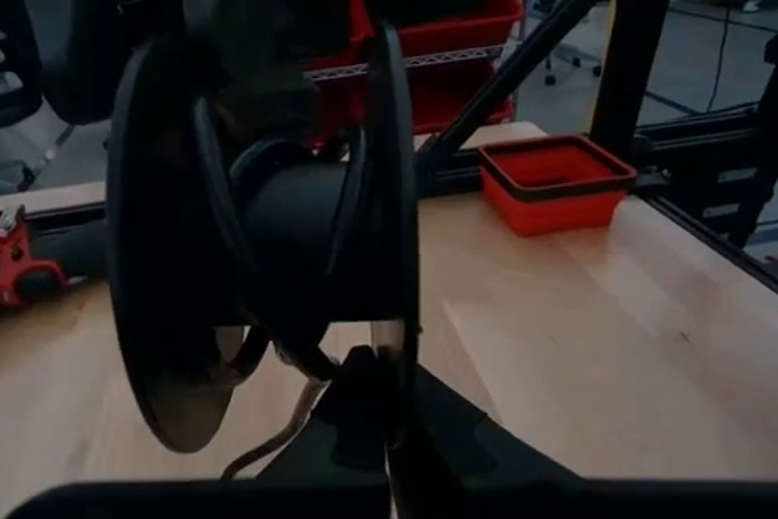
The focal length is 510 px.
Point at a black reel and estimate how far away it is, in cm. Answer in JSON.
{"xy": [264, 250], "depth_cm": 10.1}
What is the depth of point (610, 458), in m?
0.28
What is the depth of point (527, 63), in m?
0.49
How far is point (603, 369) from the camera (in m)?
0.33
